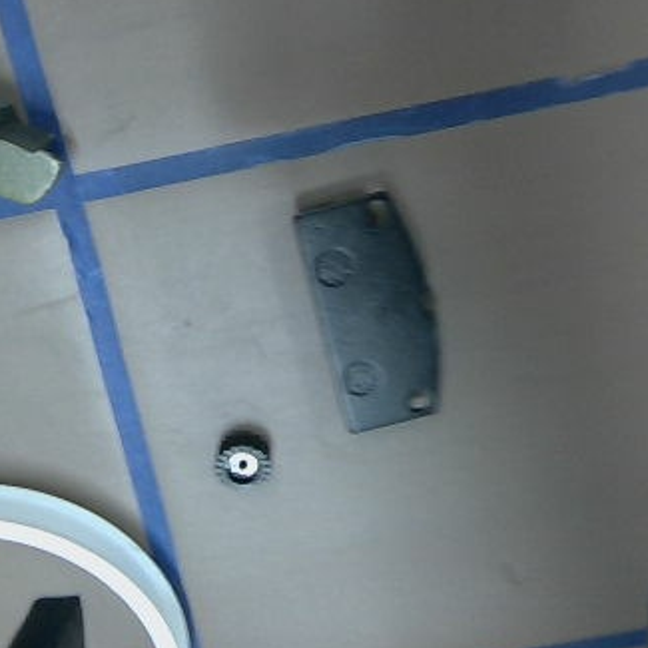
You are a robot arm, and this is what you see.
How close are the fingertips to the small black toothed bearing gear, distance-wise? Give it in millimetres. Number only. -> 202
